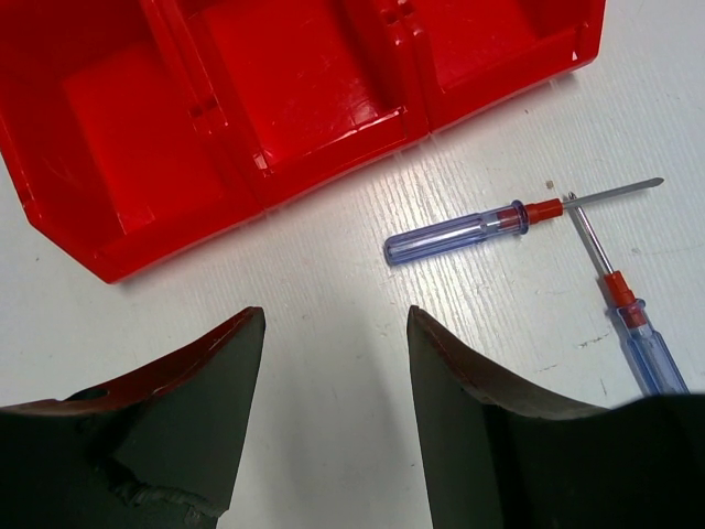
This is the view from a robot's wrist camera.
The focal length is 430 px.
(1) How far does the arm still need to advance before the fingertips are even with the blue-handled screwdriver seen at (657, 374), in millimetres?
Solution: 44
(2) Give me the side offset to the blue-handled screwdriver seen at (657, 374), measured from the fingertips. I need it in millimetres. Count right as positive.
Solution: 205
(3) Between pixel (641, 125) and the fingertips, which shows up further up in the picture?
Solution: pixel (641, 125)
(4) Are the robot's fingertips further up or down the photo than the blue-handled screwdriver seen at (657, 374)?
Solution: up
